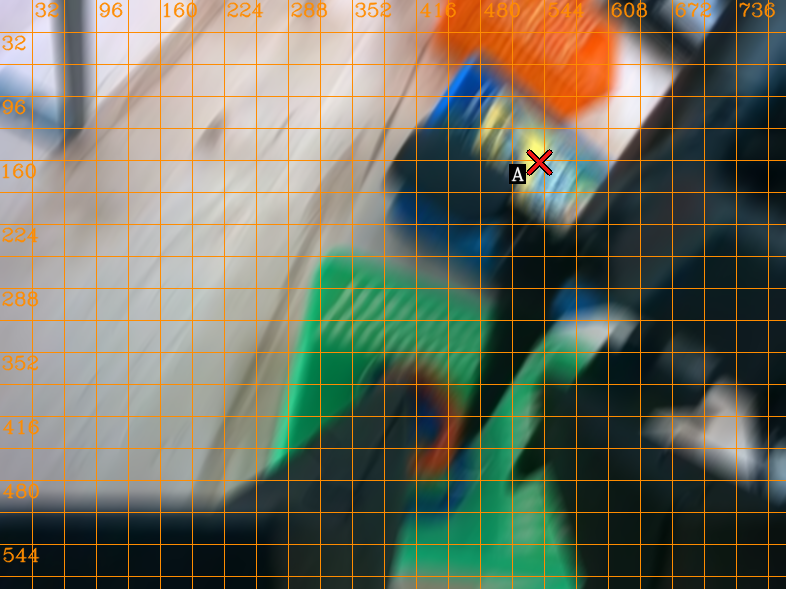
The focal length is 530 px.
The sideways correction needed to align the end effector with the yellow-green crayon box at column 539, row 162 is 2 in to the right.
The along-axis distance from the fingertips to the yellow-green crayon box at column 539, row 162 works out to 10 in.
